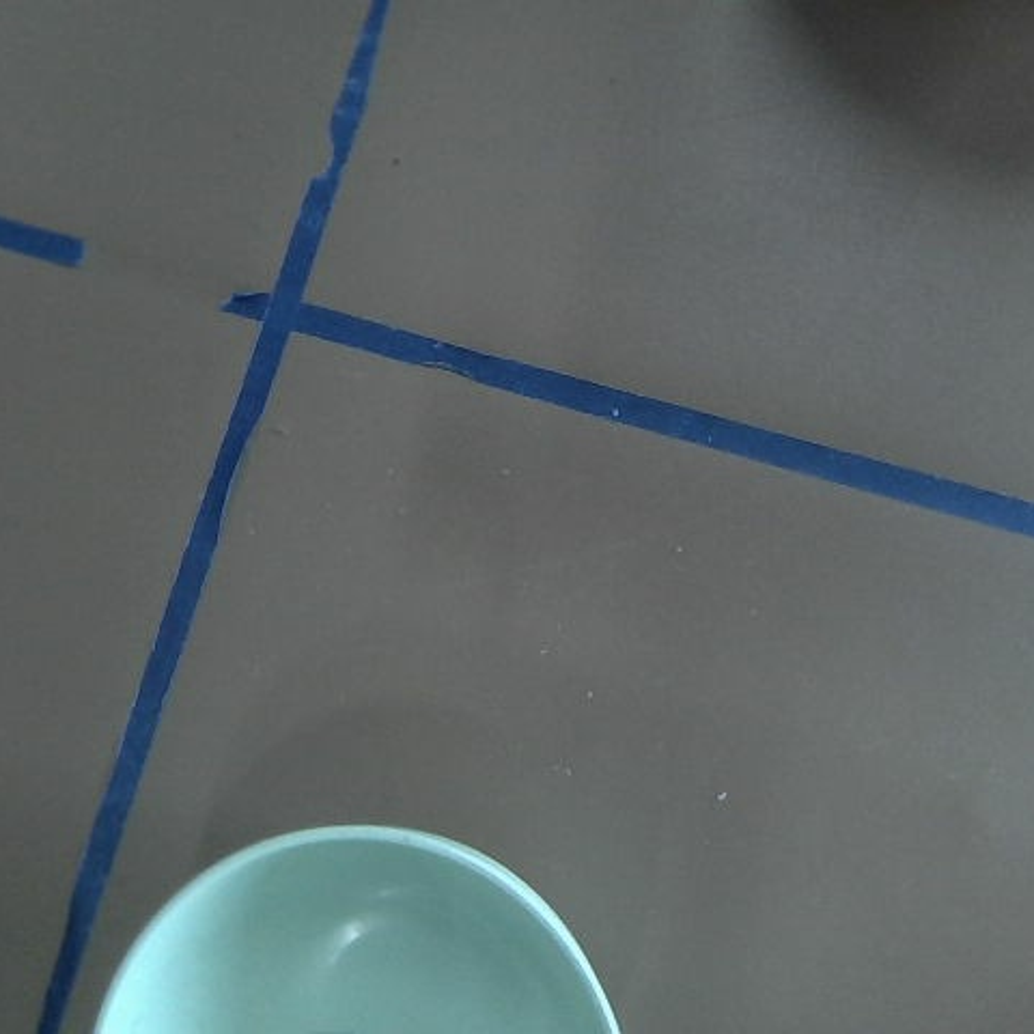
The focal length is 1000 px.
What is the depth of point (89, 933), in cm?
30.7
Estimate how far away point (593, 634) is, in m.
0.304
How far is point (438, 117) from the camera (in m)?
0.325
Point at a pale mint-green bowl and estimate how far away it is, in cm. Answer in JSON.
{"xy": [343, 927], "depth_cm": 29.5}
